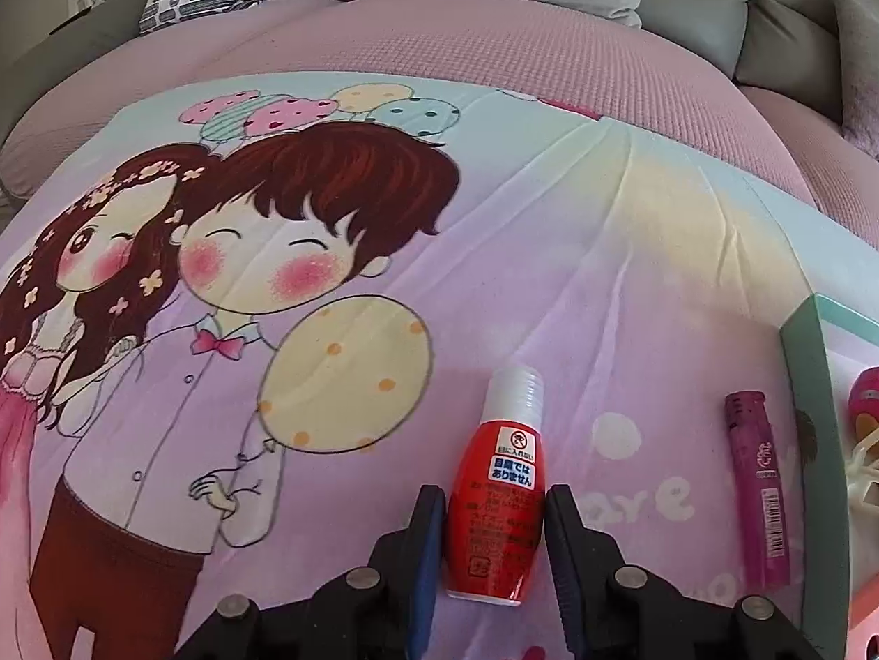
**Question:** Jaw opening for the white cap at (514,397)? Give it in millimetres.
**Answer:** 18 mm

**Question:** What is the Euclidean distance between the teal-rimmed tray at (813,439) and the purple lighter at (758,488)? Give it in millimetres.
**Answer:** 39 mm

